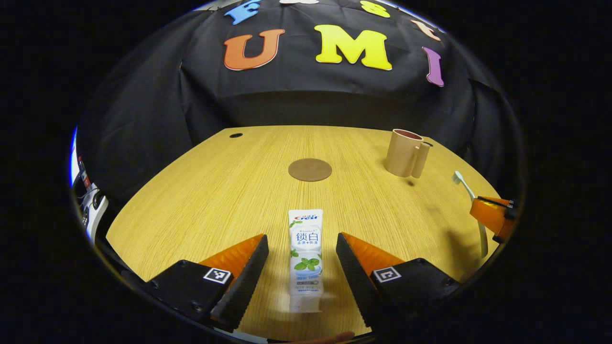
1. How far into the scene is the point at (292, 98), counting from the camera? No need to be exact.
56cm.
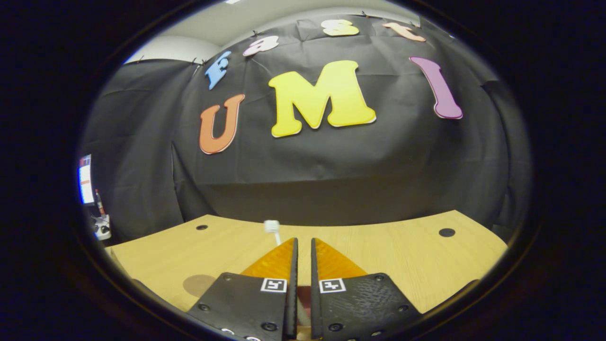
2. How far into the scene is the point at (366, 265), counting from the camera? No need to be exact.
24cm.
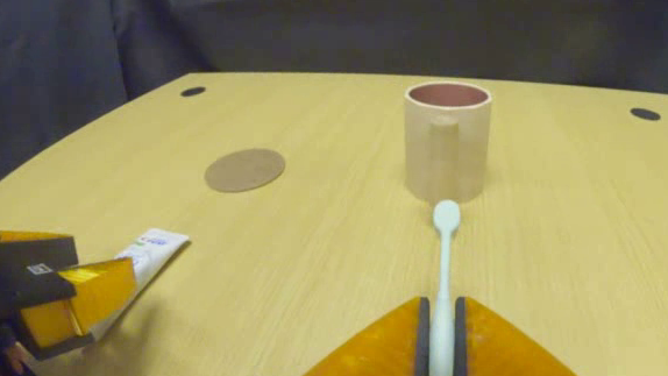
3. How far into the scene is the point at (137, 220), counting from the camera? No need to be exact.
35cm.
